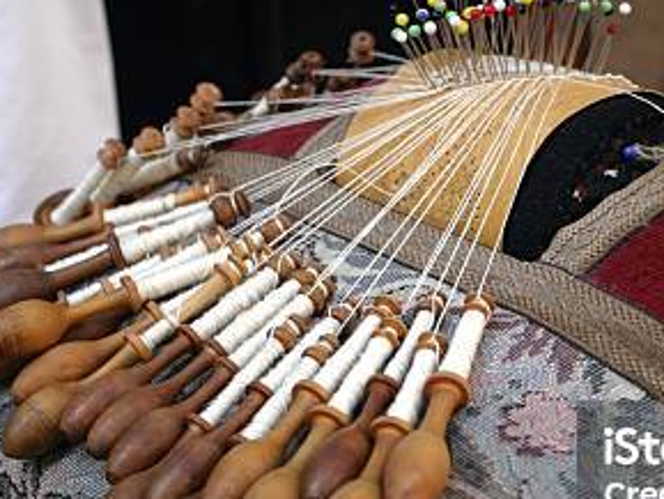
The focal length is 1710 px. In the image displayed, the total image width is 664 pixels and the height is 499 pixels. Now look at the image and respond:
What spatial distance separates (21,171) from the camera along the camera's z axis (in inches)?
49.3

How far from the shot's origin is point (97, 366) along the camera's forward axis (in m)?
0.73

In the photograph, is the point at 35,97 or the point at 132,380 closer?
the point at 132,380

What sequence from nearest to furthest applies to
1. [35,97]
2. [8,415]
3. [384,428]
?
[384,428] → [8,415] → [35,97]

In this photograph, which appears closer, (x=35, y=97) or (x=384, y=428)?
(x=384, y=428)

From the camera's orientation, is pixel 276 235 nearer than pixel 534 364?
No

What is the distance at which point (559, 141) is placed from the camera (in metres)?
0.75

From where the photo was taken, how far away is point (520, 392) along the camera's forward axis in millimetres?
657

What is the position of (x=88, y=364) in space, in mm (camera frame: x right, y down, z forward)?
(-102, 48, 724)

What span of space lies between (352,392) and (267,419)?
0.03 metres

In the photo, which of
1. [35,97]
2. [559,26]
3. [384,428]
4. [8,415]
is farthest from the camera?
[35,97]

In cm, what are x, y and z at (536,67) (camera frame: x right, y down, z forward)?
(10, -9, 82)

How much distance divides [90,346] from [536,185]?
0.20m

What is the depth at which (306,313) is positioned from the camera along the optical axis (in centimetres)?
73

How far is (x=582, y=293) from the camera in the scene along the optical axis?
684 mm

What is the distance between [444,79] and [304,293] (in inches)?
5.8

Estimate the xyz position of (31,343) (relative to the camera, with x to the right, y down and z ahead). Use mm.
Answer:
(-127, 40, 732)

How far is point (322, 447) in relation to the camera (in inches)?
24.5

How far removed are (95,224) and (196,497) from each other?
9.2 inches

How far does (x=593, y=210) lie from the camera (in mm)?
722

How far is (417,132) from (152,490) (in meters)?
0.24

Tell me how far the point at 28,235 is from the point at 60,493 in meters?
0.17

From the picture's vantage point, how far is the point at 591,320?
26.4 inches
